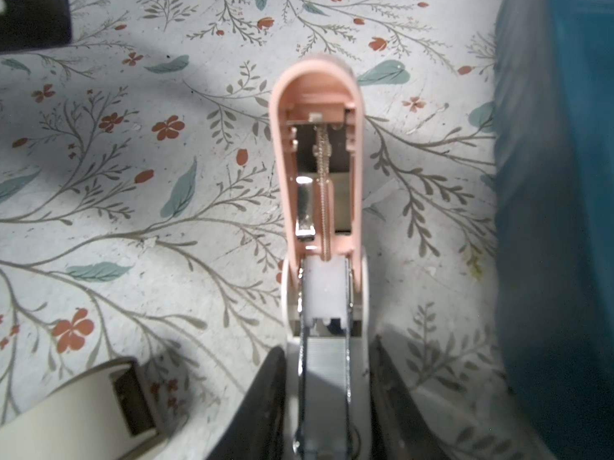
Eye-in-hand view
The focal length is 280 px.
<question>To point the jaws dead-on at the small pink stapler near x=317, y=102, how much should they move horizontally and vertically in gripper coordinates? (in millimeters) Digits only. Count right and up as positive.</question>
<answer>-2, 78</answer>
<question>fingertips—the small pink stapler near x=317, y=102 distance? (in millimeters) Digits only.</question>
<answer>78</answer>
